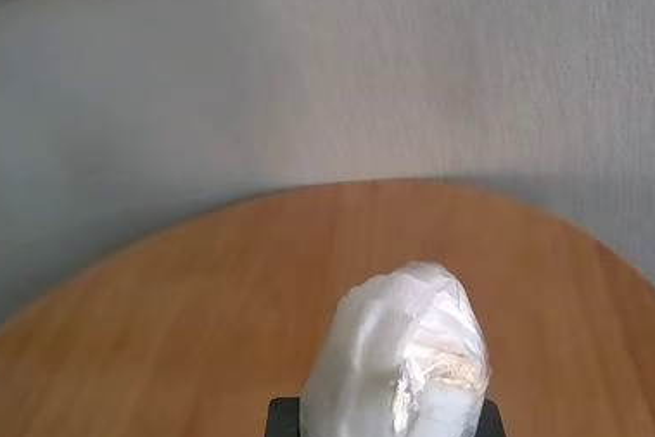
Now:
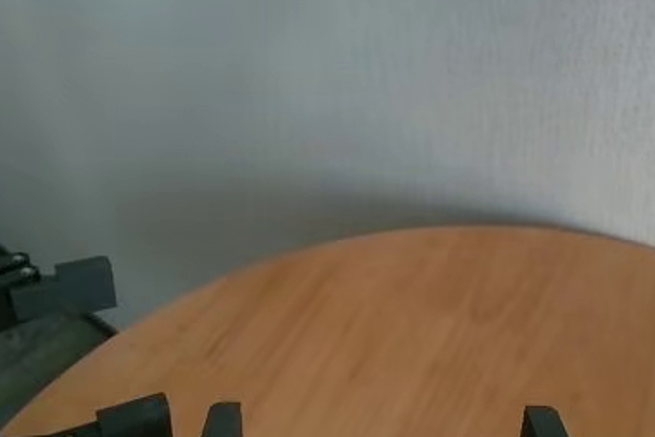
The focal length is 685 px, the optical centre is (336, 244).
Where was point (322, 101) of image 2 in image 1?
[64, 161]
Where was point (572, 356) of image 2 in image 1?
[275, 272]
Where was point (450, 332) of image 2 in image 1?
[187, 290]
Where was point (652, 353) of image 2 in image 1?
[328, 249]
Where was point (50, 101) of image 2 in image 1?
out of view
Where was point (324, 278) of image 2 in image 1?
[89, 291]
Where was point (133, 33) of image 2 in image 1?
out of view
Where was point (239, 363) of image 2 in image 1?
[26, 372]
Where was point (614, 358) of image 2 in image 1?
[303, 262]
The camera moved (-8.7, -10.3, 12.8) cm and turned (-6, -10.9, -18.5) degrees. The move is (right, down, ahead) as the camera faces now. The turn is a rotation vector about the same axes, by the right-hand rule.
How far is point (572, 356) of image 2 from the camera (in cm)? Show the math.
In image 1: (275, 272)
Lens distortion: small
With the camera's turn undone = (275, 272) rotated by (6, 10.9, 18.5) degrees = (409, 201)
Shift in x = 409 - 572 = -163 px
Pixels from centre = 409 - 336 = 73 px
Depth = (focal length * move right - pixels from centre * move ahead) / shift = (685 * (-8.7) - 73 * 12.8) / (-163) = (-5959.5 - 934.4) / (-163) = -6893.9 / (-163) = 42.3 cm
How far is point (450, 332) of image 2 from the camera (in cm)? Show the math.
In image 1: (187, 290)
Lens distortion: small
With the camera's turn undone = (187, 290) rotated by (6, 10.9, 18.5) degrees = (322, 191)
Shift in y = 191 - 332 = -141 px
Pixels from centre = 191 - 244 = -53 px
Depth = (focal length * move down - pixels from centre * move ahead) / shift = (685 * (-10.3) - (-53) * 12.8) / (-141) = (-7055.5 - (-678.4)) / (-141) = -6377.1 / (-141) = 45.2 cm
